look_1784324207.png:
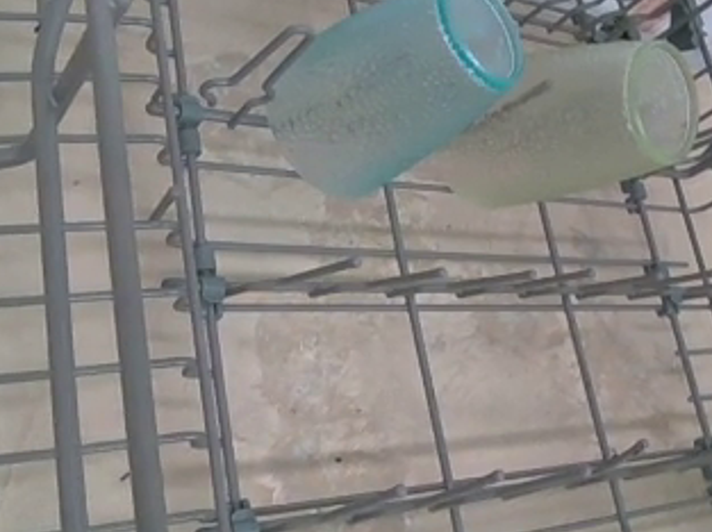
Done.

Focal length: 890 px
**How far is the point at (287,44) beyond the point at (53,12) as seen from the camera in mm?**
Close to 312 millimeters.

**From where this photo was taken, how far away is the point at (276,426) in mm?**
Its depth is about 414 millimeters.

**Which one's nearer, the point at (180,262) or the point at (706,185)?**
The point at (180,262) is in front.

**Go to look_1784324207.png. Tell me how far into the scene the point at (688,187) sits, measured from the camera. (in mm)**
Maybe 665 millimeters.

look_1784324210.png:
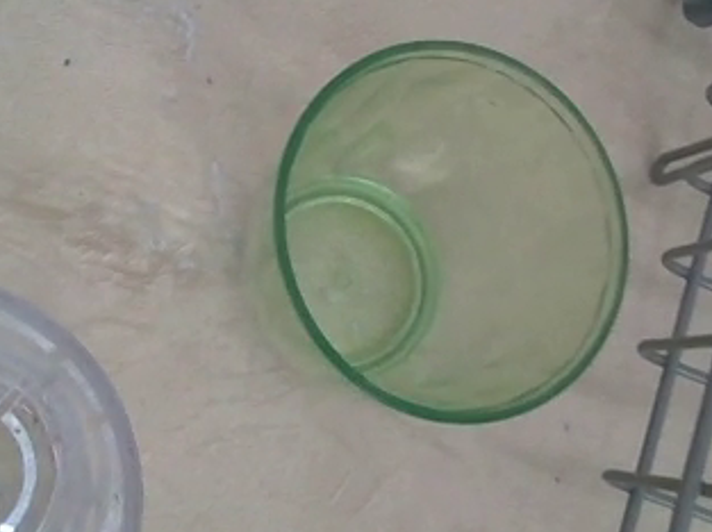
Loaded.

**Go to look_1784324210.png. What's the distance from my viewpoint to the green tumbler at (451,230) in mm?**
About 289 millimeters from the camera.

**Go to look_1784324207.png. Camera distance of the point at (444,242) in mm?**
I'd estimate 514 millimeters.

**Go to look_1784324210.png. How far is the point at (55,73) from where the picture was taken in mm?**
Maybe 257 millimeters.

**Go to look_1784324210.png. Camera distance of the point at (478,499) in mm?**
Around 279 millimeters.

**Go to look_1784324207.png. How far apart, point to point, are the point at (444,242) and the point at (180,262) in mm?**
It comes to 165 millimeters.

